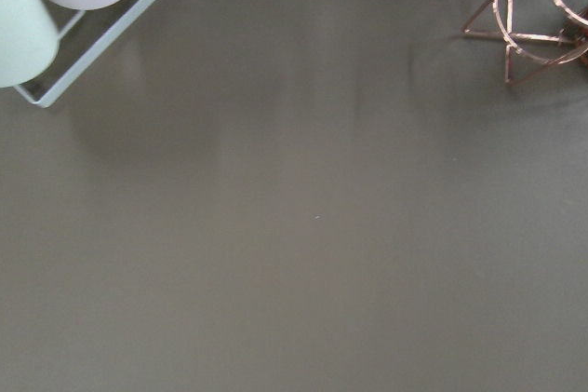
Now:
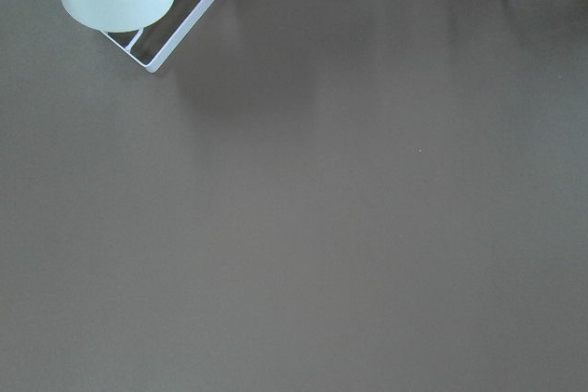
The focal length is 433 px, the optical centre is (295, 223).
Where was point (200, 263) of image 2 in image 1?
[20, 347]
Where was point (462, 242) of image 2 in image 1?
[311, 341]
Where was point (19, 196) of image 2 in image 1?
out of view
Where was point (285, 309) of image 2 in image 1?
out of view
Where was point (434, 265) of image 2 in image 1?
[281, 364]
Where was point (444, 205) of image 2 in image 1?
[296, 302]
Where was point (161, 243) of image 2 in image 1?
out of view
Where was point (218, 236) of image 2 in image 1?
[44, 318]
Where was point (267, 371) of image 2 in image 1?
out of view
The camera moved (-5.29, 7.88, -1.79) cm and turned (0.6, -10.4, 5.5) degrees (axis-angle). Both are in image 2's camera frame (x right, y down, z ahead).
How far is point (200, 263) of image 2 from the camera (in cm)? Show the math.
In image 1: (20, 347)
Lens distortion: small
Corrected for the turn = (20, 347) rotated by (-0.6, 10.4, -5.5) degrees = (131, 361)
Shift in y = 361 - 263 = 98 px
Pixels from centre = 361 - 223 = 138 px
Depth = (focal length * move down - pixels from centre * move ahead) / shift = (433 * 7.88 - 138 * (-1.79)) / 98 = (3412.04 - (-247.02)) / 98 = 3659.06 / 98 = 37.3 cm
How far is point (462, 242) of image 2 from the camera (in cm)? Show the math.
In image 1: (311, 341)
Lens distortion: small
Corrected for the turn = (311, 341) rotated by (-0.6, 10.4, -5.5) degrees = (403, 343)
Shift in y = 343 - 242 = 101 px
Pixels from centre = 343 - 223 = 120 px
Depth = (focal length * move down - pixels from centre * move ahead) / shift = (433 * 7.88 - 120 * (-1.79)) / 101 = (3412.04 - (-214.8)) / 101 = 3626.84 / 101 = 35.9 cm
